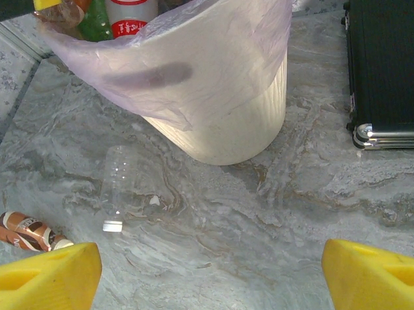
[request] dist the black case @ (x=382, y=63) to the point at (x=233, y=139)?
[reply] 24.7 centimeters
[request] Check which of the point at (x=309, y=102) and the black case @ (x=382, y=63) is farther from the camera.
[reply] The point at (x=309, y=102)
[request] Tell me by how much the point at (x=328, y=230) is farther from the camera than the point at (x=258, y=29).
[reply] 15.8 centimeters
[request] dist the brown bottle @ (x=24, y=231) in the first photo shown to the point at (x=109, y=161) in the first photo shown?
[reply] 20.0 centimeters
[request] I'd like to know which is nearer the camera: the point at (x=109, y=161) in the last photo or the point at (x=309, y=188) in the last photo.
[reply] The point at (x=309, y=188) in the last photo
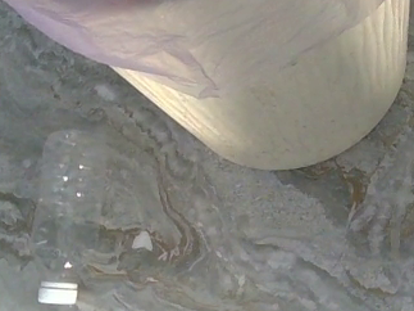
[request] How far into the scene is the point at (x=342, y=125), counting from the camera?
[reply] 37.6 centimeters
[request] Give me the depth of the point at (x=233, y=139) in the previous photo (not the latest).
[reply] 35.7 centimeters
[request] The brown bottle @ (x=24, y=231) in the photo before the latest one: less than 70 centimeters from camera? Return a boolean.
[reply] True
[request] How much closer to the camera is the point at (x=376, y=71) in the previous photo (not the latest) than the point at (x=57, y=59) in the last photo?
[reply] 23.8 centimeters
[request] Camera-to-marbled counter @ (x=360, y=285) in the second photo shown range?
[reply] 37.5 centimeters
